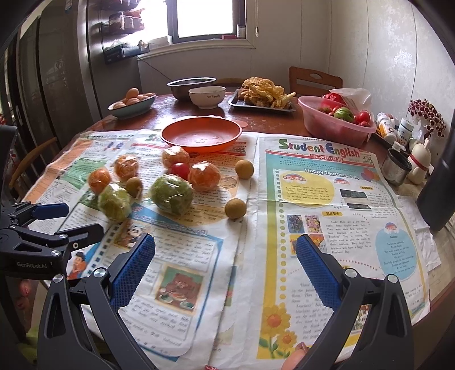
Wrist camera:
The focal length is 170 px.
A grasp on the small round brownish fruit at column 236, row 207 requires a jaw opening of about 24 mm.
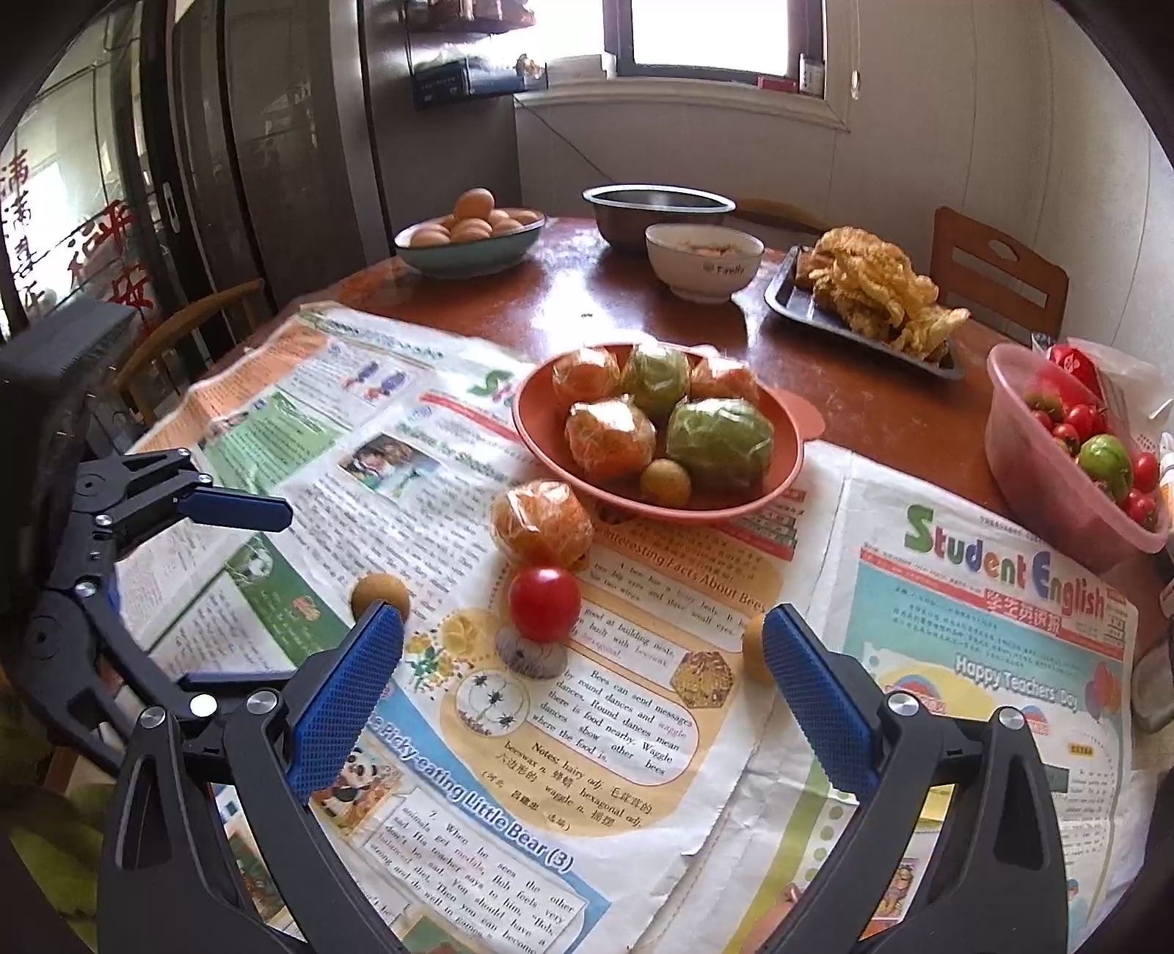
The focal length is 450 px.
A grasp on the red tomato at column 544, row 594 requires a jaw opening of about 27 mm.
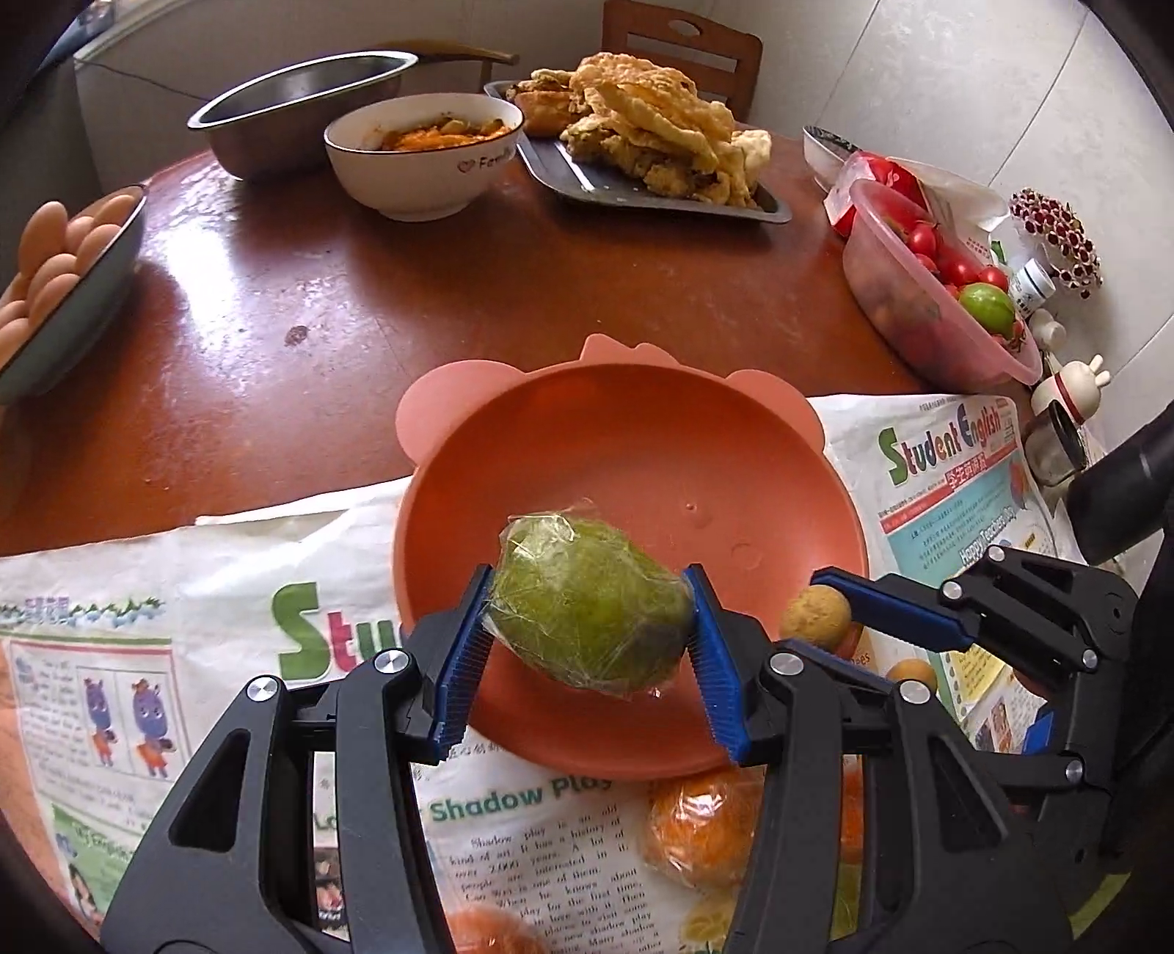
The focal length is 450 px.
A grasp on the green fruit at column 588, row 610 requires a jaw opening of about 46 mm.
